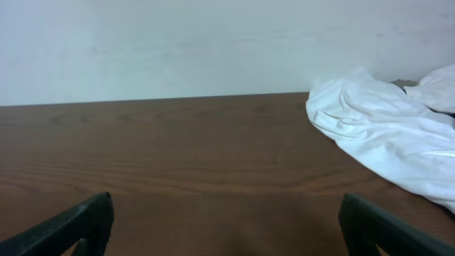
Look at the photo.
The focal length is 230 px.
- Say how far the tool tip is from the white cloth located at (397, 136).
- The Euclidean distance from the gripper fingertips to the white cloth located at (397, 136) is 0.357 metres.
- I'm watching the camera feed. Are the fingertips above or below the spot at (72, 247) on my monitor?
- In the picture, the fingertips are above the spot at (72, 247).
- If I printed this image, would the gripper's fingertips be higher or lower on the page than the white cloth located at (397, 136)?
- In the image, the gripper's fingertips appear lower than the white cloth located at (397, 136).
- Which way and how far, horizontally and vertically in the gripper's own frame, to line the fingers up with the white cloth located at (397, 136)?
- The in-plane displacement from the gripper axis to the white cloth located at (397, 136) amounts to 0.255 metres to the right and 0.083 metres down.
